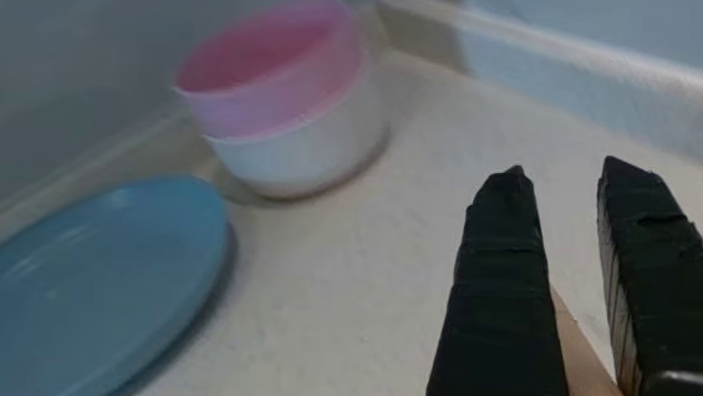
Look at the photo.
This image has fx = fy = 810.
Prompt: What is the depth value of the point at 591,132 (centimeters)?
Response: Somewhere near 45.2 cm.

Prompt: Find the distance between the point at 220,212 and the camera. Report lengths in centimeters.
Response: It's roughly 51.4 cm from the lens.

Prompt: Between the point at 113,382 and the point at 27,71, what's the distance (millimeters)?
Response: Close to 279 mm.

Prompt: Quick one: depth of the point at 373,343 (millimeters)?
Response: Roughly 400 mm.

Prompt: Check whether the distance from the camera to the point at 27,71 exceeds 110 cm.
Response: no

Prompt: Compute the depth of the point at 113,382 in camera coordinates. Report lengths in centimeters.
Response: 44.1 cm or so.

